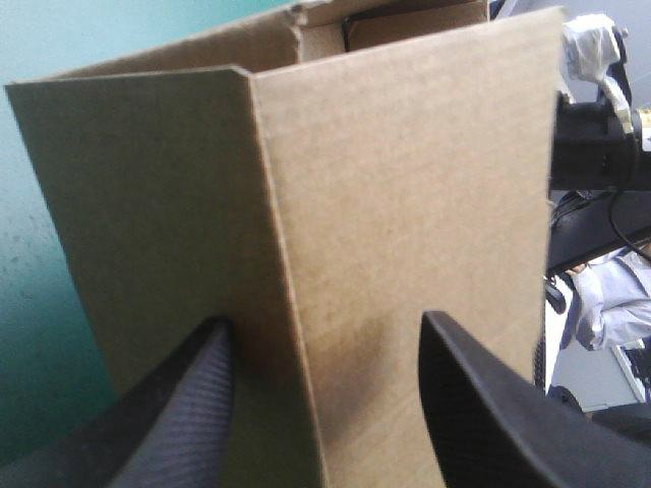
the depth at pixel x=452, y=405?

The distance from the camera to pixel x=452, y=405 is 0.095 meters.

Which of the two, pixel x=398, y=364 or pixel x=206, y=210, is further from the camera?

Depth comparison of pixel x=398, y=364 and pixel x=206, y=210: the farther is pixel x=398, y=364.

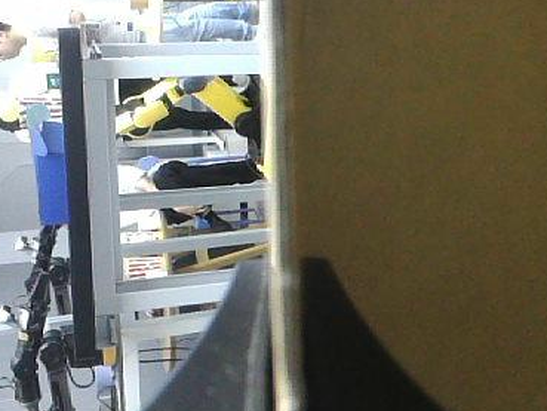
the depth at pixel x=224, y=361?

The distance from the camera to pixel x=224, y=361 is 0.088 meters.

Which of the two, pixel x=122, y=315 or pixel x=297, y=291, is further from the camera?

Depth comparison of pixel x=122, y=315 and pixel x=297, y=291: the farther is pixel x=122, y=315.

